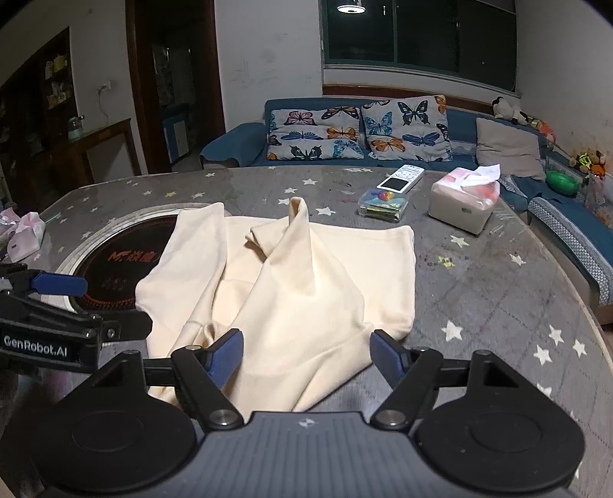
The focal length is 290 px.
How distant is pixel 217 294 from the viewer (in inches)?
9.81

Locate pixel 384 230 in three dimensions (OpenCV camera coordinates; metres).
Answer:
(0.099, -0.043, 0.346)

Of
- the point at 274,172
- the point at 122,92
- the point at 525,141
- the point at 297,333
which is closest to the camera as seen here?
the point at 297,333

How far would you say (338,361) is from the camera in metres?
0.194

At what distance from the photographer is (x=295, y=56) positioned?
1.685 metres

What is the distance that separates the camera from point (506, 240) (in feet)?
1.121

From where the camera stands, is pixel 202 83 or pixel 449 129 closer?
pixel 449 129

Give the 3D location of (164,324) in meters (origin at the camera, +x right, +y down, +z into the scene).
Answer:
(-0.121, 0.050, 0.220)

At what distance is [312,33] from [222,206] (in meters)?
1.970

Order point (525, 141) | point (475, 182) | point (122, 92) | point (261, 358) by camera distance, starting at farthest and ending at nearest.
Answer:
point (122, 92)
point (525, 141)
point (475, 182)
point (261, 358)

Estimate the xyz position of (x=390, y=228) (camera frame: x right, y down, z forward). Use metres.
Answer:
(0.115, -0.050, 0.371)

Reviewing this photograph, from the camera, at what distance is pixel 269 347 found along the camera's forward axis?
0.611ft

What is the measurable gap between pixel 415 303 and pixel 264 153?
5.481ft

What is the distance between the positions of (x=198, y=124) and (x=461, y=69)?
3301mm

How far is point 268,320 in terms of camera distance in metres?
0.205

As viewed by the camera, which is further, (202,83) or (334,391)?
(202,83)

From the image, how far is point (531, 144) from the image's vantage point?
1.548 meters

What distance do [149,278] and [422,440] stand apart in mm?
290

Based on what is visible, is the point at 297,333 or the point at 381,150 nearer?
the point at 297,333

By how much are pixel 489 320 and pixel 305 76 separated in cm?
213.2

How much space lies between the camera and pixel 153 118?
215.8 centimetres

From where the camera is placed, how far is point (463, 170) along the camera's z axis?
399 millimetres

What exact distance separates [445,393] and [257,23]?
236.2 centimetres
